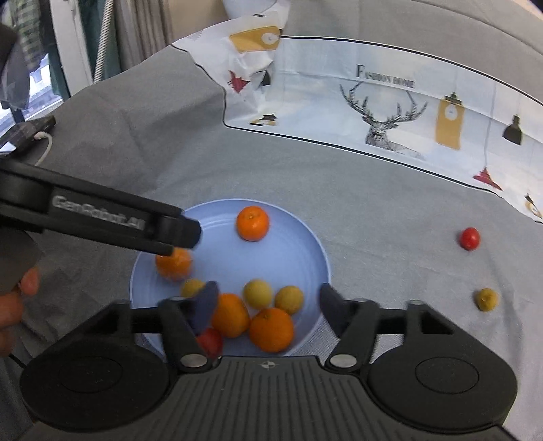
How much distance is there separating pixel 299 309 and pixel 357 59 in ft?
1.630

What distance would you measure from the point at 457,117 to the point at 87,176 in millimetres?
648

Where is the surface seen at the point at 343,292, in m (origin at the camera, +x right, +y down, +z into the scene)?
(0.075, 0.066, 0.246)

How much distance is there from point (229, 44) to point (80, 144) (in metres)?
0.373

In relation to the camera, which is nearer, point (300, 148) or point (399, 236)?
point (399, 236)

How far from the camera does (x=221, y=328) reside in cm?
20.1

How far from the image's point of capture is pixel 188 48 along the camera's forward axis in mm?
378

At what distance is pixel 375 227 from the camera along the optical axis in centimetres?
30.2

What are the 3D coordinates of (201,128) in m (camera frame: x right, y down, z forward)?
(-0.120, -0.175, 0.412)

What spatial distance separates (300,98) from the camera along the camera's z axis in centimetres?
52.4

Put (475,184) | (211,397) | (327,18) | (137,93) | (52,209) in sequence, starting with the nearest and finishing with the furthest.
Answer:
(211,397) → (52,209) → (137,93) → (475,184) → (327,18)

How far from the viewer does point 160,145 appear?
0.340 m

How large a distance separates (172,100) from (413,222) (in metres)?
0.390

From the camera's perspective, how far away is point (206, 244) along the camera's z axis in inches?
11.08

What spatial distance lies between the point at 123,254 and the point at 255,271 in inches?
6.53

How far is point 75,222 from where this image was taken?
0.077 metres

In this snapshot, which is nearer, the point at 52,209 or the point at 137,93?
the point at 52,209

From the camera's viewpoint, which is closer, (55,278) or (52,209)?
(52,209)

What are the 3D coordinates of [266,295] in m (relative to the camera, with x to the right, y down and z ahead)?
(-0.003, 0.061, 0.223)

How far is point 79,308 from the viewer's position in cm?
22.3

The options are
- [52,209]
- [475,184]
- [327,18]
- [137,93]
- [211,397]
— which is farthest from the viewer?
[327,18]

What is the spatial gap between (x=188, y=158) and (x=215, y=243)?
0.189 meters

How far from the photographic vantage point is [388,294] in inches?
9.43
